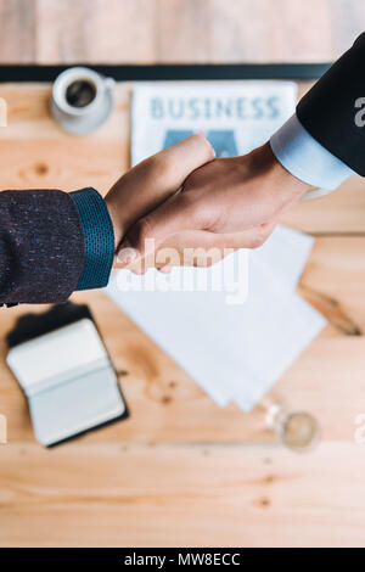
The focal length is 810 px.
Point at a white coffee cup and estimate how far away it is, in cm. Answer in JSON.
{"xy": [82, 100], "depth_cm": 119.1}
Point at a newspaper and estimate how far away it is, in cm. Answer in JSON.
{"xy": [208, 115], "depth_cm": 121.8}
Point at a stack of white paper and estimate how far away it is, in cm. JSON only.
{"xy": [224, 317], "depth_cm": 118.4}
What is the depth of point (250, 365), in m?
1.171
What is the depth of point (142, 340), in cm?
116.9
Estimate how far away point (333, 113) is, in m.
1.039
